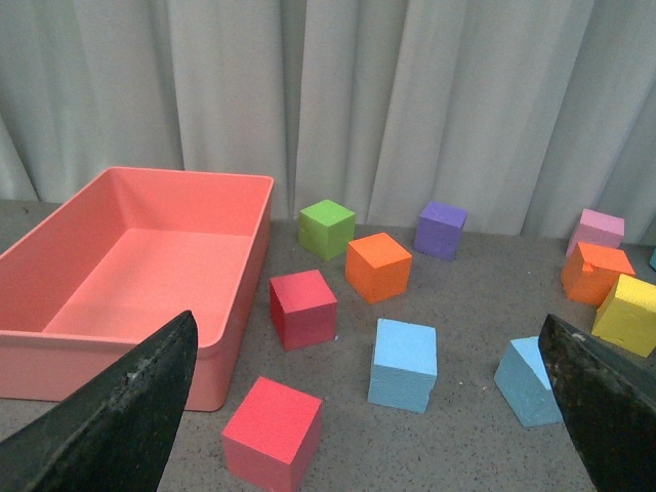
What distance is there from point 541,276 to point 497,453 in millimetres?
328

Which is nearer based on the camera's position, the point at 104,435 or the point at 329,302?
the point at 104,435

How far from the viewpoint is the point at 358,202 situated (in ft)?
2.30

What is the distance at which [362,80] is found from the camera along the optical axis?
0.60m

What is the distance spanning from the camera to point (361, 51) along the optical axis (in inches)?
22.69

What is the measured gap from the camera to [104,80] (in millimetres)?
583

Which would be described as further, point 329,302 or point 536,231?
point 536,231

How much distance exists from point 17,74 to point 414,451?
0.75 m

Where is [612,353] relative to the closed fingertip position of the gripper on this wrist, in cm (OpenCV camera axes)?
(4.8, 0.2, -1.9)

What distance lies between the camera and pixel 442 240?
2.015 ft

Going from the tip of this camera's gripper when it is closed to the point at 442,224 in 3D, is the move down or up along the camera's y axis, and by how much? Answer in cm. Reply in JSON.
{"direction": "up", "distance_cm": 5.8}

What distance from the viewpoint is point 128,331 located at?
47.1 cm

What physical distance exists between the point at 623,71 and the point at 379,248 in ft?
1.38

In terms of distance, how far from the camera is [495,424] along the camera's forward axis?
1.291ft

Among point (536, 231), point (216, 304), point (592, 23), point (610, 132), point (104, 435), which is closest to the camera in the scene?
point (104, 435)

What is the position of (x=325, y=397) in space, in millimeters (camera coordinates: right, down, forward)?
(-2, 146, 411)

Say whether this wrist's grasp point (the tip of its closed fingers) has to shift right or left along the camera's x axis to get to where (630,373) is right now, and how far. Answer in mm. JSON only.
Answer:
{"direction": "right", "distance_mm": 46}

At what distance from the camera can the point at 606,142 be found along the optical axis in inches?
23.82

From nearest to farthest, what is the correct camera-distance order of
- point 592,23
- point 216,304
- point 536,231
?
1. point 216,304
2. point 592,23
3. point 536,231

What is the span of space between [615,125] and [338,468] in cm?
60.3

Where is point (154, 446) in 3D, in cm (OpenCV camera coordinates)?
(-3.4, 3.8, 7.9)

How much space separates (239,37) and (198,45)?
2.35 inches

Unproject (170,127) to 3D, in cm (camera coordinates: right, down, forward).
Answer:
(-25.0, -19.9, 65.1)

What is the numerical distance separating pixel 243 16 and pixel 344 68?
0.493 ft

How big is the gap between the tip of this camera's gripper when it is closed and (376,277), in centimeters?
41.0

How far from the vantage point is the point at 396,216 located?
0.70 meters

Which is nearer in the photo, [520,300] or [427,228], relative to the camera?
[520,300]
